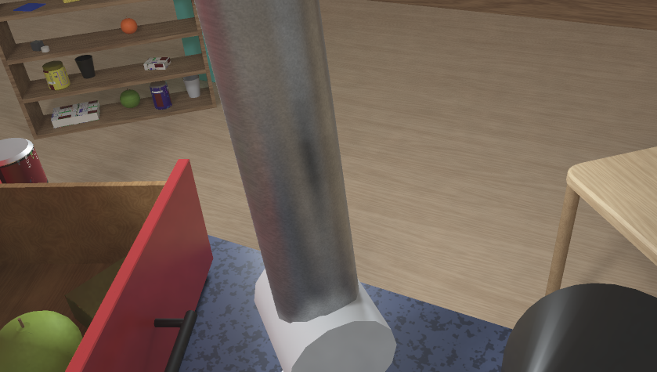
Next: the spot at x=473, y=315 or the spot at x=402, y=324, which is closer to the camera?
spot at x=402, y=324
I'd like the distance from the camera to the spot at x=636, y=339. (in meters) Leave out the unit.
0.276
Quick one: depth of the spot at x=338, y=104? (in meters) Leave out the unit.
2.464
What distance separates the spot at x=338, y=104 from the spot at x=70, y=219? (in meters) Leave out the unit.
1.877
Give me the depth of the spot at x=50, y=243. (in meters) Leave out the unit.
0.682
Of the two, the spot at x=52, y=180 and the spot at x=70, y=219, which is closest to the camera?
spot at x=70, y=219
